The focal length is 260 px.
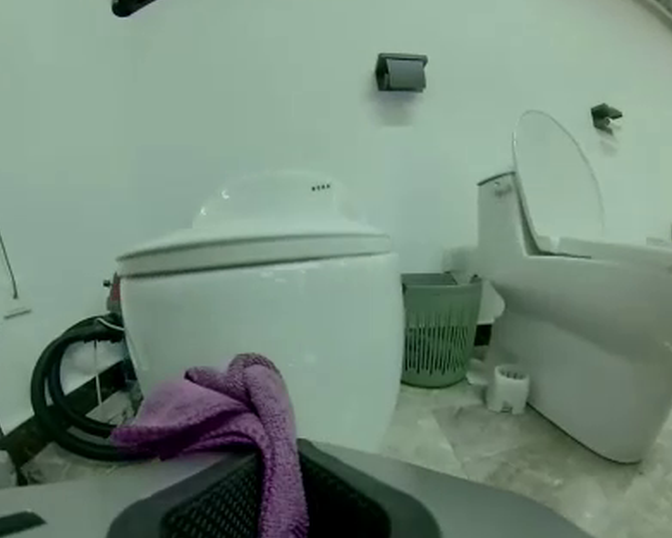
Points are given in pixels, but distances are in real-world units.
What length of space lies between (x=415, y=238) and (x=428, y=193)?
180 millimetres

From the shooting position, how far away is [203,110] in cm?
91.4

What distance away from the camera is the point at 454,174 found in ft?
3.296

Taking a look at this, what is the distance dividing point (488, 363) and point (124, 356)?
4.245 ft

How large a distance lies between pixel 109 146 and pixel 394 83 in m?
1.096

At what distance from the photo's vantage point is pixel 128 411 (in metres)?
0.546

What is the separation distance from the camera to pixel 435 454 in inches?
18.22

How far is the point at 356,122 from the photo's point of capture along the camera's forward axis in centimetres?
96.8

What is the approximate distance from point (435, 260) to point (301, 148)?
0.662 meters

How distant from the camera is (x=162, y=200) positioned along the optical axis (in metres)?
0.932

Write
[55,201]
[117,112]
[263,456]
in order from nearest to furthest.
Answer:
[263,456], [55,201], [117,112]

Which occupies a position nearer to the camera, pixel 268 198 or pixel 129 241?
pixel 268 198

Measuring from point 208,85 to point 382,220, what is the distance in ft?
2.958

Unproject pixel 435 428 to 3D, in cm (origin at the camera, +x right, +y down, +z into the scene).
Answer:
(25.4, 36.9, 55.0)

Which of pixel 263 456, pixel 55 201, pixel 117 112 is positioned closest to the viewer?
pixel 263 456

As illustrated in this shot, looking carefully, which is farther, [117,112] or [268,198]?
[117,112]

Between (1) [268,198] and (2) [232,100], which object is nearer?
(1) [268,198]

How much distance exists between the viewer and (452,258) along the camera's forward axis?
3.366ft

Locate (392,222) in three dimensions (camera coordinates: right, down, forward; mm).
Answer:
(215, -176, 1005)

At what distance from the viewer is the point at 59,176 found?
516 millimetres

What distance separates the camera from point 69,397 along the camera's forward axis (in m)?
0.432

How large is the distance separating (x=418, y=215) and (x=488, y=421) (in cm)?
72.6

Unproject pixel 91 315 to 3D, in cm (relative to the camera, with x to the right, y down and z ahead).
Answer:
(-79.6, 12.9, 61.2)
